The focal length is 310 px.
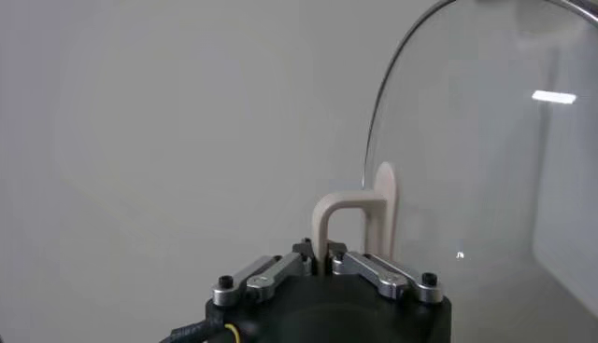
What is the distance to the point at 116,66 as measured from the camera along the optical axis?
624 millimetres

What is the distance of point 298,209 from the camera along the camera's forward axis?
0.65 metres

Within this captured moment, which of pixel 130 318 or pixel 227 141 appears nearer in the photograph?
pixel 227 141

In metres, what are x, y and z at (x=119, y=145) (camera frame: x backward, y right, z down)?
(-0.675, -0.405, -0.063)

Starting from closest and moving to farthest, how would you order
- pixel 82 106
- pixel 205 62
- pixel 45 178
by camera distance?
pixel 205 62
pixel 82 106
pixel 45 178

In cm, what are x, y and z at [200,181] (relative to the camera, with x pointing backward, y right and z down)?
(-66.9, -21.9, 1.5)

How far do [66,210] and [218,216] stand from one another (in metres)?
0.39

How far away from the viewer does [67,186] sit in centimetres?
72.2

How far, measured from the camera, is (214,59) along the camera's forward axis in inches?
23.14

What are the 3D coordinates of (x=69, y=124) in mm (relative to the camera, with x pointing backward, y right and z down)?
(-677, -518, -112)

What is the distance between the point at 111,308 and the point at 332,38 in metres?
0.88

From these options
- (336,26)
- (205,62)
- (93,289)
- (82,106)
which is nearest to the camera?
(336,26)

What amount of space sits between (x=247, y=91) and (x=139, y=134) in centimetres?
26.6

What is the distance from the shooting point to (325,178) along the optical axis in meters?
0.62

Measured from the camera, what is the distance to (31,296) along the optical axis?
0.85 meters

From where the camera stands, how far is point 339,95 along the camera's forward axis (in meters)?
0.57

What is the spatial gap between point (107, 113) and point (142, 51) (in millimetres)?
163

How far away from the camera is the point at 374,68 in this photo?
1.777 ft

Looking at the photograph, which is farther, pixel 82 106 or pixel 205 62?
pixel 82 106

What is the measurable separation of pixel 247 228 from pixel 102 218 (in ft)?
1.18

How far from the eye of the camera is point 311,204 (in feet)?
2.11

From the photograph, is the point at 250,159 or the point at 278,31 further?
the point at 250,159

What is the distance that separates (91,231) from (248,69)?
0.57 m
